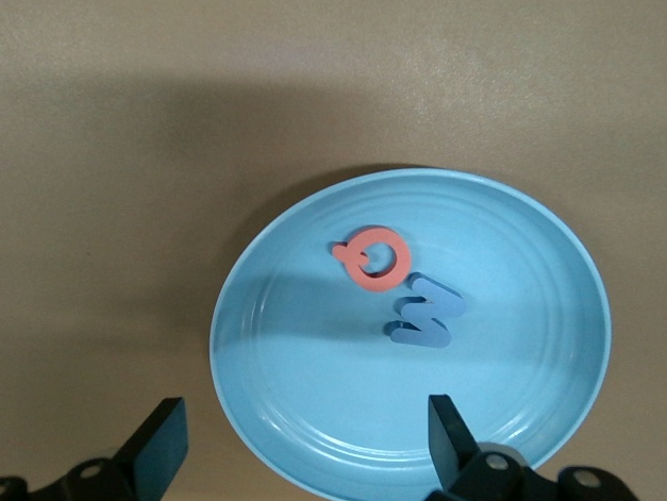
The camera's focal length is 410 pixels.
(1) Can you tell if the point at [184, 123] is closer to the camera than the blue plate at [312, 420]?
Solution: yes
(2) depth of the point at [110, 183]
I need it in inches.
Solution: The point at [110, 183] sits 7.9 in from the camera.
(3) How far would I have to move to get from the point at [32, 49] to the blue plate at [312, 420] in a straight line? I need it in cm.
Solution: The point at [32, 49] and the blue plate at [312, 420] sit about 23.0 cm from each other.
